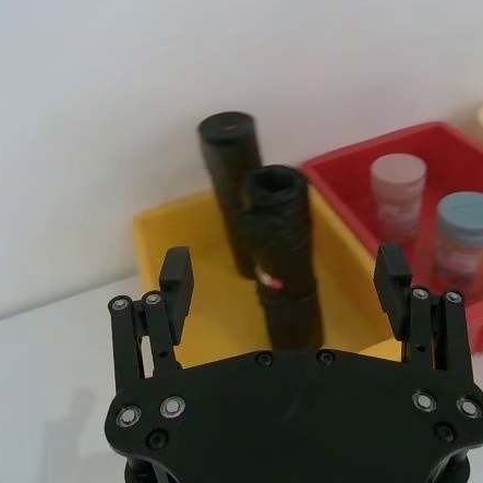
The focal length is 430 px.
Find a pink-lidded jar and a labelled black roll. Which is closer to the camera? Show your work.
Pink-lidded jar: pixel (397, 172), depth ≈ 41.8 cm
Labelled black roll: pixel (227, 133), depth ≈ 34.2 cm
Compare the depths: 34.2 < 41.8
Answer: labelled black roll
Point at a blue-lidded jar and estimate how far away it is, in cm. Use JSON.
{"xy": [470, 216], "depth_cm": 35.4}
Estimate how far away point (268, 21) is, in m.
0.371
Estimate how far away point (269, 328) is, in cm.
34.9
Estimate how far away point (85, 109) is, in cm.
35.4
